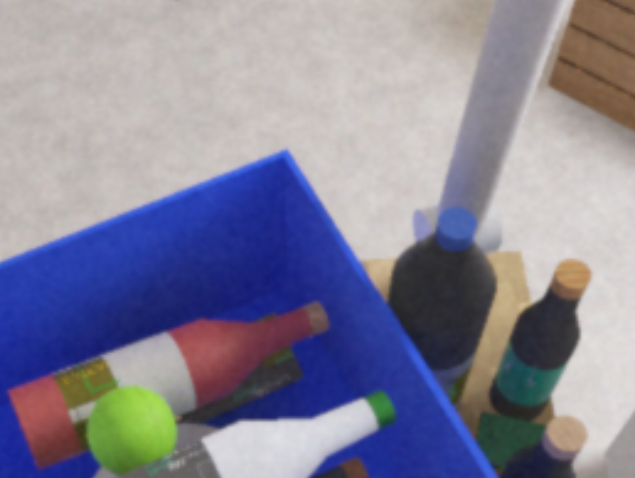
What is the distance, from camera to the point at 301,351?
39.38 inches

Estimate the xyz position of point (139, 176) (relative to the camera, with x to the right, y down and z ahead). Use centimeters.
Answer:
(-38.2, -13.2, 200.2)

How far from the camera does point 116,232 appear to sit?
83.9 cm

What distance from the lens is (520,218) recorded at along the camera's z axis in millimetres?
1942

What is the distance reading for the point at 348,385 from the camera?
970 mm

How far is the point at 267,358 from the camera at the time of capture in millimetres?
910

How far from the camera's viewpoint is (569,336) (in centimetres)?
83.4

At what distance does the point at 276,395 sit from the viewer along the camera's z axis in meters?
0.968

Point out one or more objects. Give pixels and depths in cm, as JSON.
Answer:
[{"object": "bottle", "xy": [545, 474], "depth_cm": 73.4}]

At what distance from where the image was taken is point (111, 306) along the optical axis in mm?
919
